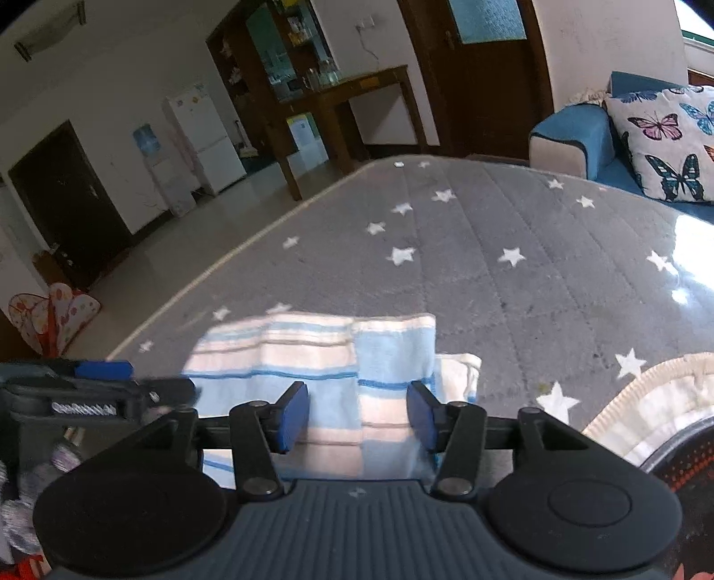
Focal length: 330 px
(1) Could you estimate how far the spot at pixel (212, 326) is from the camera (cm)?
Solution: 32.2 cm
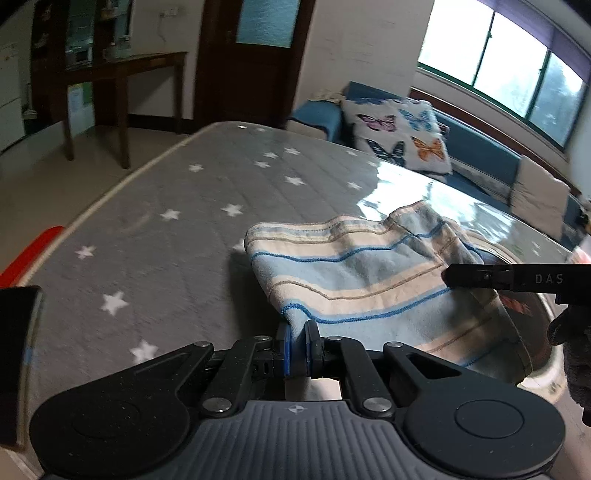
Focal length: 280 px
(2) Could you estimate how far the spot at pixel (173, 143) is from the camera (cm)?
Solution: 199.7 cm
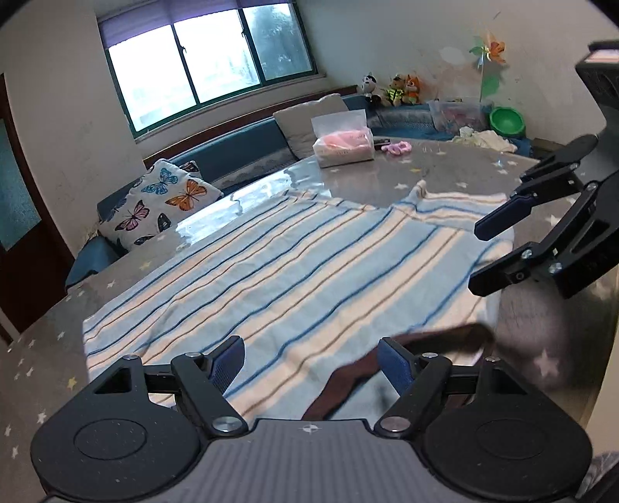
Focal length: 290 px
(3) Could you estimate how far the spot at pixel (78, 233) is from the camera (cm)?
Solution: 149.2 cm
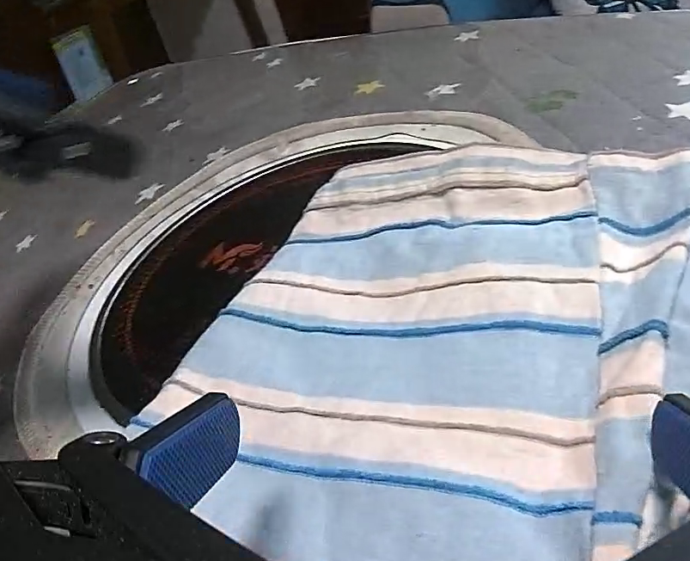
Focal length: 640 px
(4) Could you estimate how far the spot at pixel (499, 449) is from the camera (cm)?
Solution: 17.1 cm
